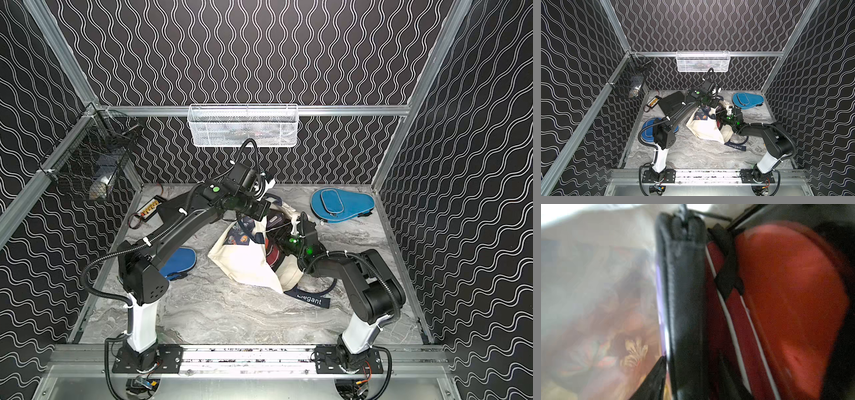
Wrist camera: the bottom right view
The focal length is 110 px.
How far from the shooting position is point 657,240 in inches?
2.99

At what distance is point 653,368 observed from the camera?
8.0cm

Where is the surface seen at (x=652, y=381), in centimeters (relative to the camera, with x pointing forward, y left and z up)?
(6.8, 2.6, -4.7)

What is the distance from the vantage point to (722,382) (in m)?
0.083

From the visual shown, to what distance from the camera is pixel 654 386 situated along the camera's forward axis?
0.069 meters

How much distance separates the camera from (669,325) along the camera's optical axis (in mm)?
82

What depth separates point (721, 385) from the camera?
84 millimetres

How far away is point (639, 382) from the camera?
14.1 centimetres

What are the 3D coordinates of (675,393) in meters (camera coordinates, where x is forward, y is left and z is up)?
(0.084, 0.014, -0.067)

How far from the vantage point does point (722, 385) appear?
8.2 cm

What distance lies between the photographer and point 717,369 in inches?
3.74

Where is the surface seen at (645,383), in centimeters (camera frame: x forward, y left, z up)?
(6.6, 2.9, -4.7)
